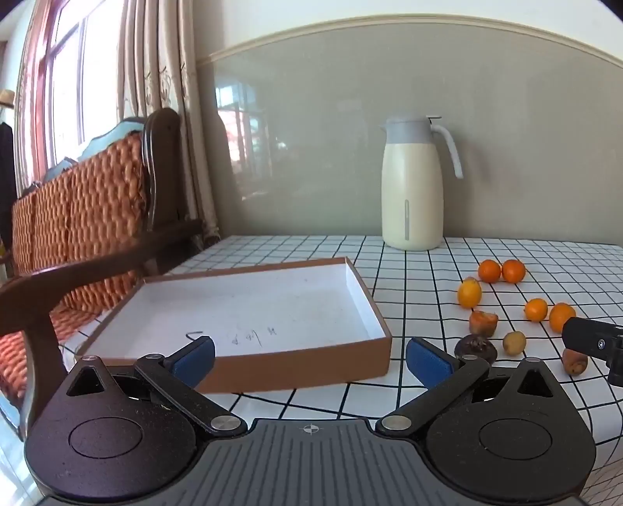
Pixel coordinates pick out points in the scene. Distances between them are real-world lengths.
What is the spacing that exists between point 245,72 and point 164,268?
0.578 meters

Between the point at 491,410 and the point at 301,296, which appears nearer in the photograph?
the point at 491,410

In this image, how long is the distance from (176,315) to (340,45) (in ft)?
2.317

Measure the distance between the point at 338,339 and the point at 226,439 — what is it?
0.919 ft

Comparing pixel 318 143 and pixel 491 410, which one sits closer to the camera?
pixel 491 410

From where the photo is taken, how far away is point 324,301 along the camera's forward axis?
0.406m

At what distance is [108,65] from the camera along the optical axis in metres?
0.873

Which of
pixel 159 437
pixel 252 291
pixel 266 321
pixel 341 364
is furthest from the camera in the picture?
pixel 252 291

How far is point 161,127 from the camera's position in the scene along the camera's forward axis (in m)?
0.648

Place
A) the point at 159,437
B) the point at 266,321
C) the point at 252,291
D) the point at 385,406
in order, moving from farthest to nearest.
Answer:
the point at 252,291, the point at 266,321, the point at 385,406, the point at 159,437

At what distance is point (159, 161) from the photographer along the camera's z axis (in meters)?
0.663

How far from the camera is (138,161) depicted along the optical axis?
0.647 m

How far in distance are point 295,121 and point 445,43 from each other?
1.460ft

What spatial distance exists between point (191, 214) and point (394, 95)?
0.641 m

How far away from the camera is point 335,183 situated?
713 millimetres

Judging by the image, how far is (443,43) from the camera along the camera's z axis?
49.1cm

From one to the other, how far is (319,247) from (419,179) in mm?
261

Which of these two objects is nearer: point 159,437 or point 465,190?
point 159,437

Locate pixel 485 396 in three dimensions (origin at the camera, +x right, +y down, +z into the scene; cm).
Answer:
(5.6, 4.1, 7.6)

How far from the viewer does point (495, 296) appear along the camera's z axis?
36.8 cm

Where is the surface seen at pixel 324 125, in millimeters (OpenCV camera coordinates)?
(31, -359, 667)

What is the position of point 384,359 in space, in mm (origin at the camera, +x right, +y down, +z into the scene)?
(67, 82, 252)

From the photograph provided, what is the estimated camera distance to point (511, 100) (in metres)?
0.492
